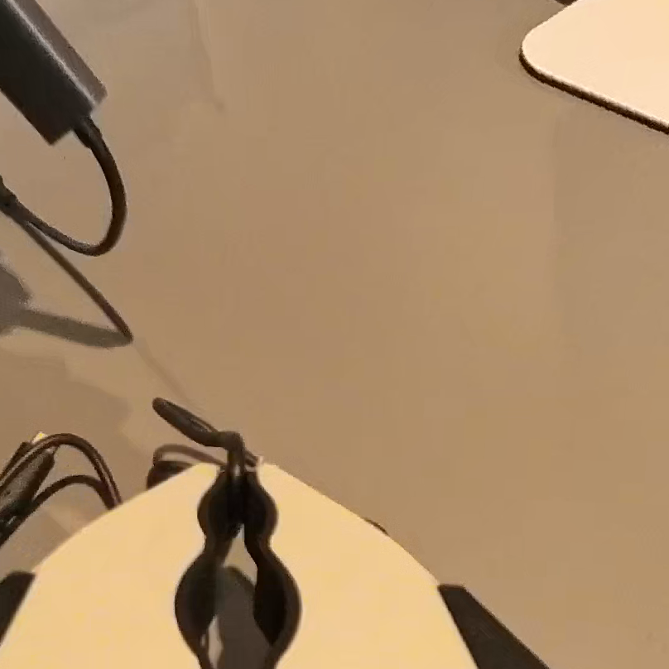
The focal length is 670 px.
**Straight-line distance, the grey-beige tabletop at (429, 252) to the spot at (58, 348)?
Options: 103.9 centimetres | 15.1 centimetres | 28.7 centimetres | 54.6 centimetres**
15.1 centimetres

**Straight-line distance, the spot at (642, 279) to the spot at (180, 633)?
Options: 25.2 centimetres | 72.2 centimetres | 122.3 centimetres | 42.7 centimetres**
25.2 centimetres

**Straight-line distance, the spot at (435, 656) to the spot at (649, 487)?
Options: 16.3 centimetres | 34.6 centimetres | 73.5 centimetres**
16.3 centimetres

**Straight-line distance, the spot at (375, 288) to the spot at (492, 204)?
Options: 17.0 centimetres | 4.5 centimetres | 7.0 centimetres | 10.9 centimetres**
7.0 centimetres

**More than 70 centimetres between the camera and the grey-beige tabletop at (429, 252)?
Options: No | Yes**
No

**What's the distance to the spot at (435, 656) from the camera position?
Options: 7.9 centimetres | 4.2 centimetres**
7.9 centimetres

